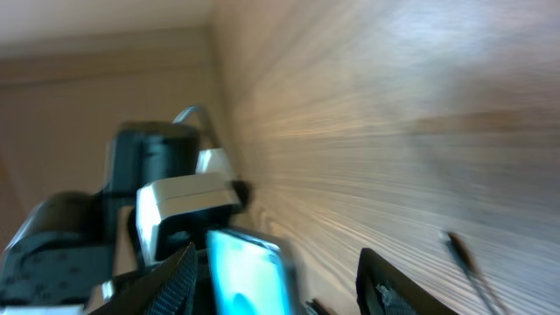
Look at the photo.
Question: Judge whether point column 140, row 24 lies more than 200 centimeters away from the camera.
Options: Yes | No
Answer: No

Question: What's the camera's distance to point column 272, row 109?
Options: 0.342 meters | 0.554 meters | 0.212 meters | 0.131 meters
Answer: 0.554 meters

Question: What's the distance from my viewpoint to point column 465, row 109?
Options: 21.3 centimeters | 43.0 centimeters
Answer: 21.3 centimeters

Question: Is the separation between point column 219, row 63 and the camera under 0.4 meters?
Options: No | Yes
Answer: No

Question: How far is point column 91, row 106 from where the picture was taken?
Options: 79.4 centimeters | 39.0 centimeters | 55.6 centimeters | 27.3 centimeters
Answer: 79.4 centimeters

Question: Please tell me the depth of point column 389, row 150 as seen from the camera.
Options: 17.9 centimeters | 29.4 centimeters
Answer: 29.4 centimeters

